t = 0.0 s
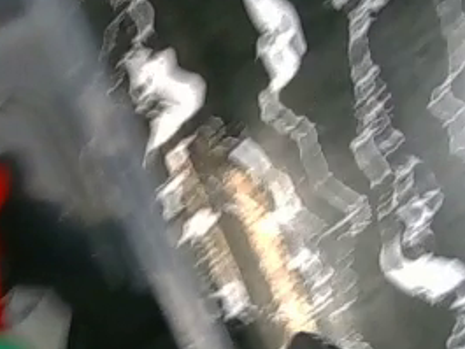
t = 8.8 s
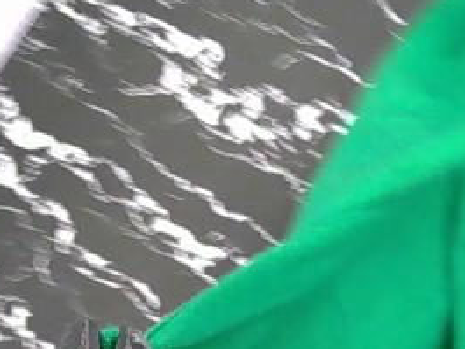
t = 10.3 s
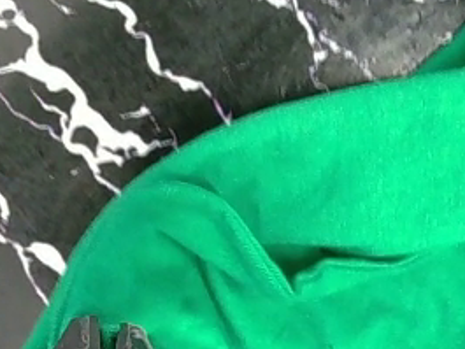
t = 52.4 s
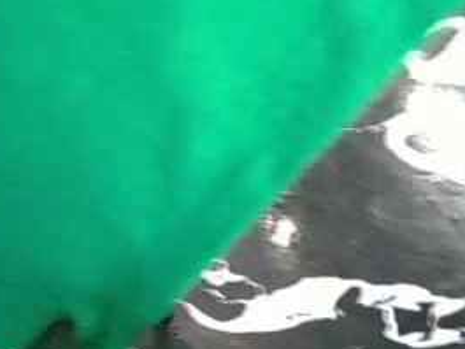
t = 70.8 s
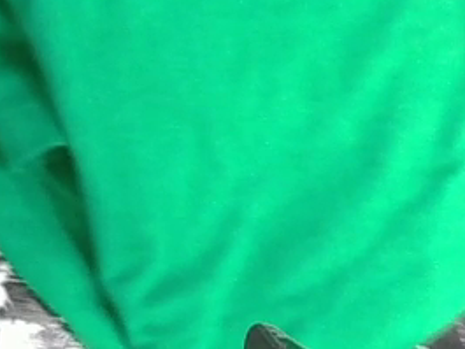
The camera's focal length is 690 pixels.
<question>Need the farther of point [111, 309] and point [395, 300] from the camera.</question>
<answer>Point [395, 300].</answer>
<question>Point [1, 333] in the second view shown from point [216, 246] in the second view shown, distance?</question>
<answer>218 mm.</answer>
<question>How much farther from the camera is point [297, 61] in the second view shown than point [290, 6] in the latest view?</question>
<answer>297 mm.</answer>
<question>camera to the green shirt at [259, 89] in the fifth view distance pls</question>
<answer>249 mm.</answer>
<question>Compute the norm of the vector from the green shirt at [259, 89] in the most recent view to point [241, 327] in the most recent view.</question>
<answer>83 mm.</answer>
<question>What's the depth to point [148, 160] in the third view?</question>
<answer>276 mm.</answer>
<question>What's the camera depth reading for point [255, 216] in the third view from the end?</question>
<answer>235 mm.</answer>
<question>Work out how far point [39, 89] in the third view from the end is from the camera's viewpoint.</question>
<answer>276 mm.</answer>
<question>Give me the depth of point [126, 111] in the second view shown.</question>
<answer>601 mm.</answer>
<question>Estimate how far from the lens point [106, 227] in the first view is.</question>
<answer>324 mm.</answer>
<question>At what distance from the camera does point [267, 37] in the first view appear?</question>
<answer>301 mm.</answer>
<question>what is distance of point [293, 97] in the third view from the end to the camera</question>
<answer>270 mm.</answer>
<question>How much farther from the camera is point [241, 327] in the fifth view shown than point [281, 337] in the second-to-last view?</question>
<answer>80 mm.</answer>
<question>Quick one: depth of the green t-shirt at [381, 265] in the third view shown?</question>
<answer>253 mm.</answer>
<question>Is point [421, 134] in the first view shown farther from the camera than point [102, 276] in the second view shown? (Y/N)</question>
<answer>N.</answer>
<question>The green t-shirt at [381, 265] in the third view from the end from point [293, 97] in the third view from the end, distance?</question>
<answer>71 mm.</answer>
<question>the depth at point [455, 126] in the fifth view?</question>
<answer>295 mm.</answer>
